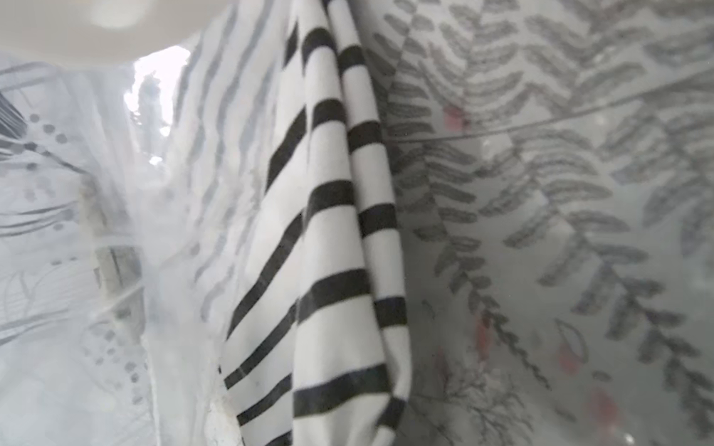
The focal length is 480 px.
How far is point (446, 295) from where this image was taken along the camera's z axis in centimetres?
12.0

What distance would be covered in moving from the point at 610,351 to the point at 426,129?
5.7cm

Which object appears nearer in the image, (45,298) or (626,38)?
(626,38)

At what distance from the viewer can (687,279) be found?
0.07 meters

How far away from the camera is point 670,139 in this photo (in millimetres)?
71

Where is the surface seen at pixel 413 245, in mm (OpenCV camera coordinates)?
(15, 5, 126)

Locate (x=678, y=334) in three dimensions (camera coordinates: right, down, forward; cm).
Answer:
(5.2, 1.7, 7.8)

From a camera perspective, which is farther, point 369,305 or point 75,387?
point 75,387

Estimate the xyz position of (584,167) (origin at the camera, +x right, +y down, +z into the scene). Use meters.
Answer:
(0.040, -0.009, 0.083)

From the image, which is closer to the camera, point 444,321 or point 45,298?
point 444,321

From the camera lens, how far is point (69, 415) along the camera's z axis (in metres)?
0.63

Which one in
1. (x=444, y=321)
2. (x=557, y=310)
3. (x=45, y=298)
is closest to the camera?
(x=557, y=310)

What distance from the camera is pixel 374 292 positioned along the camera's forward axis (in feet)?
0.32

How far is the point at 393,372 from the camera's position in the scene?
3.63 inches

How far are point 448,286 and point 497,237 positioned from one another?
0.02m

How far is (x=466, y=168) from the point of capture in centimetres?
10.5

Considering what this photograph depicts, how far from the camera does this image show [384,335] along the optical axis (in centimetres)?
9.5

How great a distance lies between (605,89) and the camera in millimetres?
77

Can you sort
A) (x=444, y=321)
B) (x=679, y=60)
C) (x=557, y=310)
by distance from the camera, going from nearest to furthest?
(x=679, y=60)
(x=557, y=310)
(x=444, y=321)

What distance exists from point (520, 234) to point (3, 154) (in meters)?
0.62

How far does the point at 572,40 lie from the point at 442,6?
0.03 m

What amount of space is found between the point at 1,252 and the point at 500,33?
64.2 centimetres
